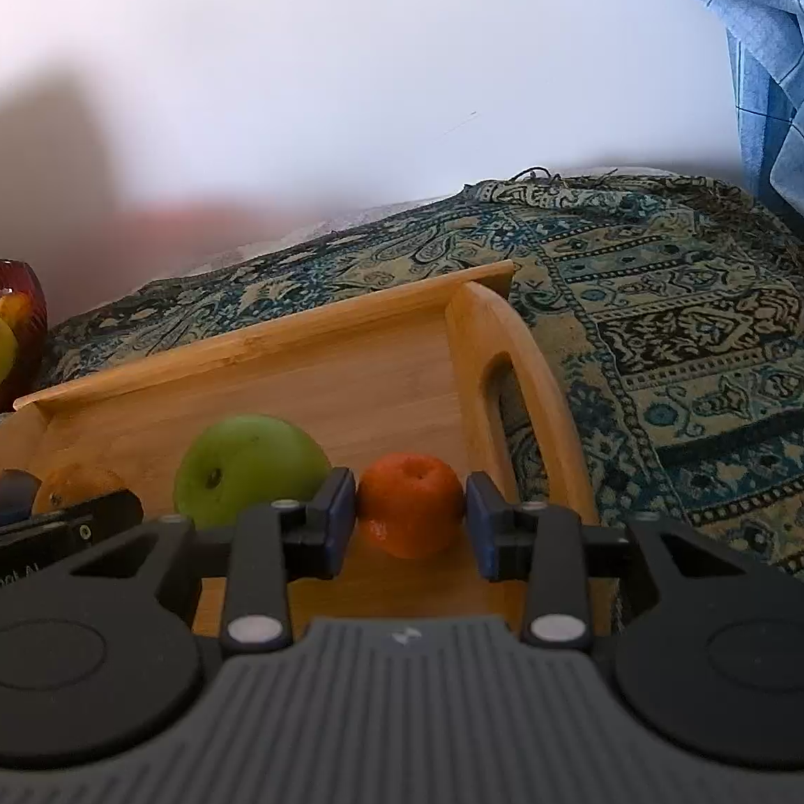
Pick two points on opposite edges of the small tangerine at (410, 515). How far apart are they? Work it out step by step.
True span ≈ 3.0 cm
Edge pixels: (410, 453), (410, 559)
Span in the image = 559 - 453 = 106 px
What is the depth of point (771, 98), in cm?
37.6
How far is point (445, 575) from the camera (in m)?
0.166
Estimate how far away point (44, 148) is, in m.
0.486
